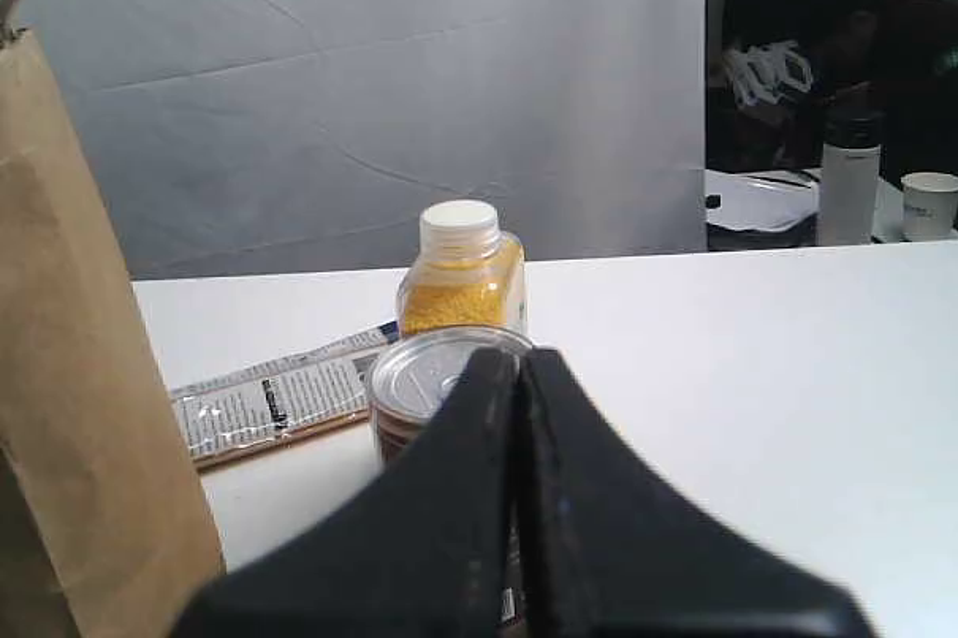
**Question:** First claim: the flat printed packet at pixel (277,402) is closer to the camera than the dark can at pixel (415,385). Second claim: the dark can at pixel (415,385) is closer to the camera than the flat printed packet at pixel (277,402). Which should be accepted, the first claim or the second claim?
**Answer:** the second claim

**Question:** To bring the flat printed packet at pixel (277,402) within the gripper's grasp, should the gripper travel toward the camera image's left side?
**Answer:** yes

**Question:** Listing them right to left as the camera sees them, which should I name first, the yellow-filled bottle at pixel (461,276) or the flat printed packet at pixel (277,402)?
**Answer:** the yellow-filled bottle

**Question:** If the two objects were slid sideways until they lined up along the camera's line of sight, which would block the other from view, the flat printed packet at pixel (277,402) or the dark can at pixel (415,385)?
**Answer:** the dark can

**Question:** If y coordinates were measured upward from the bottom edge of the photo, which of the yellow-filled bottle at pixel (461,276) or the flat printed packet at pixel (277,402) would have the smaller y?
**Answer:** the flat printed packet

